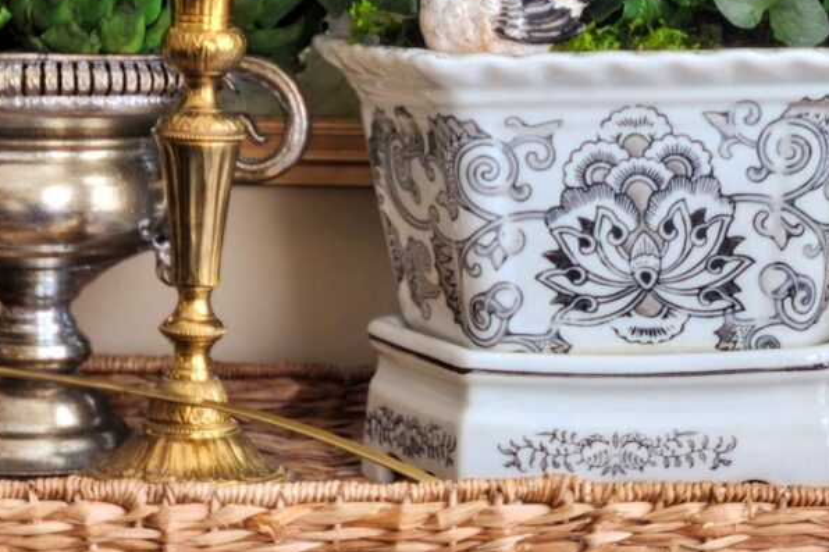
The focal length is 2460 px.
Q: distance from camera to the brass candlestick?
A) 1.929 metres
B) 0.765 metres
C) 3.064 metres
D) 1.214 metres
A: D)
